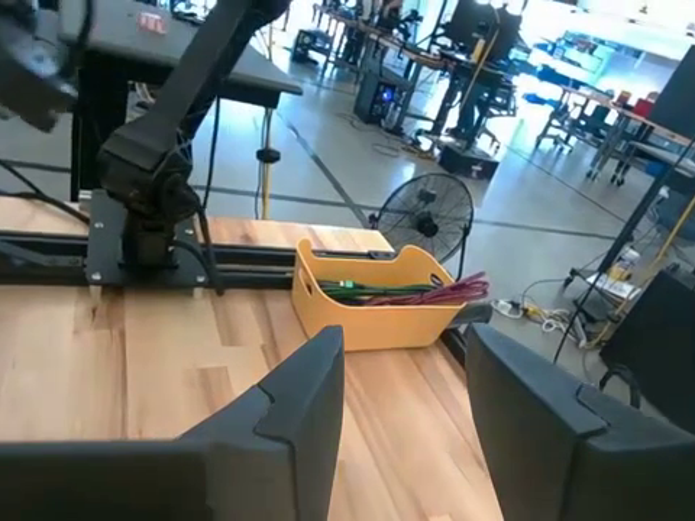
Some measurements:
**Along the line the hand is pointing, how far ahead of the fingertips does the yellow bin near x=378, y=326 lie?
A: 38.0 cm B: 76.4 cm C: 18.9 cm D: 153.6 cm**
A: 38.0 cm

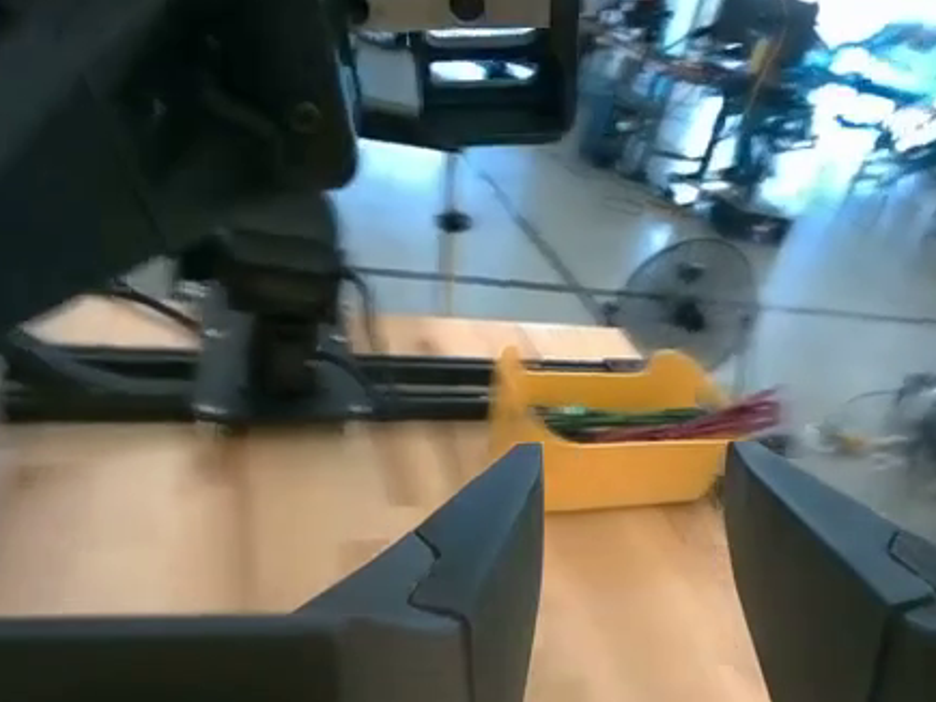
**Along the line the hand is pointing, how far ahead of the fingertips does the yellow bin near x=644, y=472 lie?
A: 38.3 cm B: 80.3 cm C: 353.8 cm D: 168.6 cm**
A: 38.3 cm

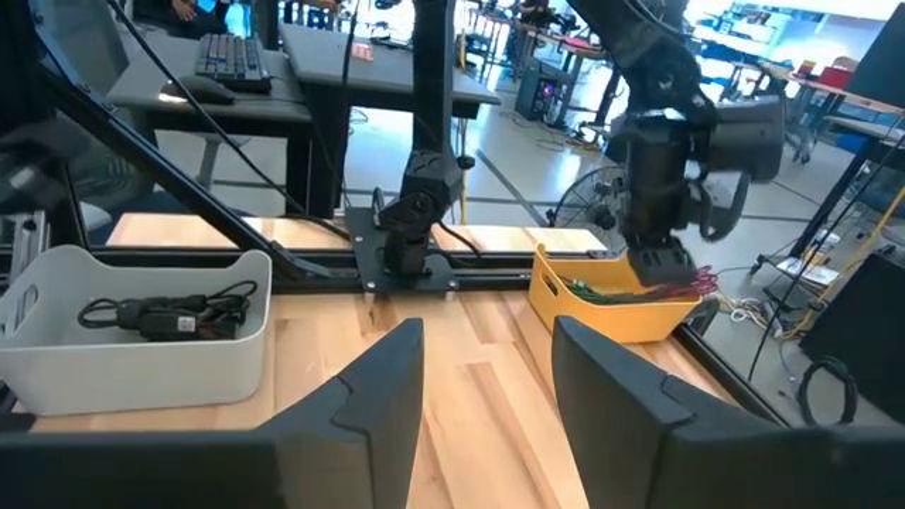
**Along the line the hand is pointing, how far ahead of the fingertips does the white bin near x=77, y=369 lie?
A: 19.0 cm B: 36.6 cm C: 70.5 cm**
A: 19.0 cm

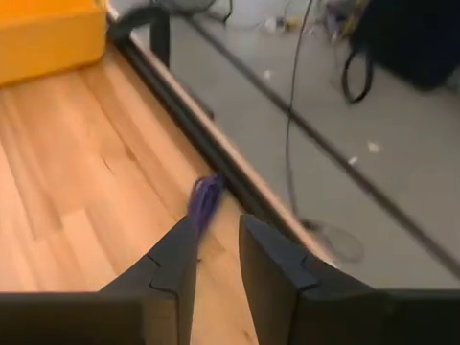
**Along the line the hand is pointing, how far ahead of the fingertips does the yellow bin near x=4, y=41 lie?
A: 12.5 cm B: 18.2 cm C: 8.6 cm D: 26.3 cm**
D: 26.3 cm

